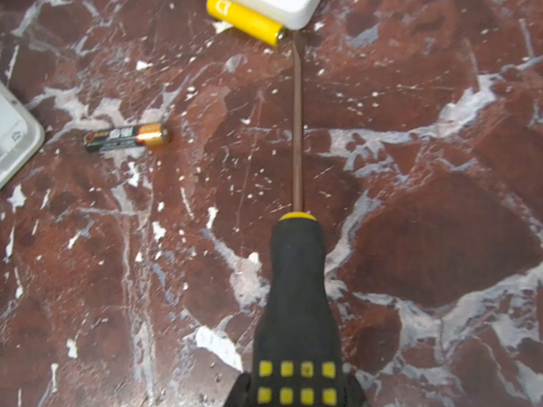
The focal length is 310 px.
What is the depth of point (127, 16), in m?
0.177
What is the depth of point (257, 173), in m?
0.157
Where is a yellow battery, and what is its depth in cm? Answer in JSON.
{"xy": [244, 20], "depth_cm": 16.1}
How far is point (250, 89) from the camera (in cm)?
16.4
